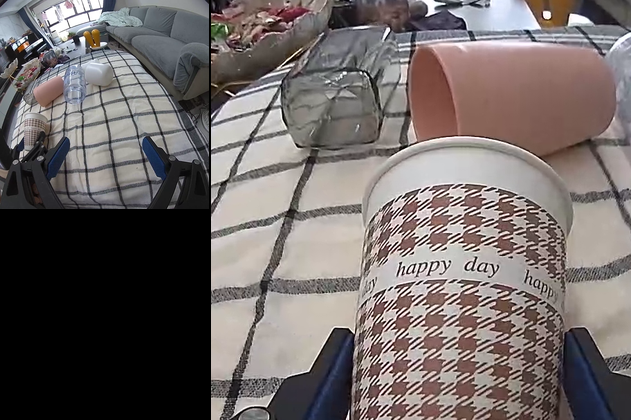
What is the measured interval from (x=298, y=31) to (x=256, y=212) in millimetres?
403

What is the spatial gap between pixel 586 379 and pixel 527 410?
0.016 metres

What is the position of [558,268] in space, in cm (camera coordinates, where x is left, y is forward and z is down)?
(-3.8, 11.3, 1.6)

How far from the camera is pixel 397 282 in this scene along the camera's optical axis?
103 millimetres

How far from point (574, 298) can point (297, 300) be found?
0.119 meters

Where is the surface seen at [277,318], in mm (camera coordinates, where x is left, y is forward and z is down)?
(63, 173, 46)

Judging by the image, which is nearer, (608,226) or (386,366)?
(386,366)

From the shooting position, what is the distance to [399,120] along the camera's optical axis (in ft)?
0.972

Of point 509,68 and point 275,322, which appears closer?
point 275,322

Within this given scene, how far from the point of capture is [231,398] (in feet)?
0.475

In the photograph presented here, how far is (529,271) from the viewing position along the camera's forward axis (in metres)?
0.104

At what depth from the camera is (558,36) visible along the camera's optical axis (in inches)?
16.10

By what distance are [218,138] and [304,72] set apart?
0.120 metres

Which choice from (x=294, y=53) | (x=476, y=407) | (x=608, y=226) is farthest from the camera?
(x=294, y=53)

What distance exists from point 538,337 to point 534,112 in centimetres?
13.8

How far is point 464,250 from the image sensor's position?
10.3 cm

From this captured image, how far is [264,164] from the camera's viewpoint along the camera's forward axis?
0.892 ft

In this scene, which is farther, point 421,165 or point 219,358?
point 219,358

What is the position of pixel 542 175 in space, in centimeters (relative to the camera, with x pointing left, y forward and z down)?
(-3.6, 12.2, -1.0)

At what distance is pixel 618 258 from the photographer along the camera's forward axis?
17.8 centimetres

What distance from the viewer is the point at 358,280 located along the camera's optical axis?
18.6 centimetres

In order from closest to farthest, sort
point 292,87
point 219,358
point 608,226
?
point 219,358 → point 608,226 → point 292,87

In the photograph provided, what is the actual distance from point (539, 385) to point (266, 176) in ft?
0.725
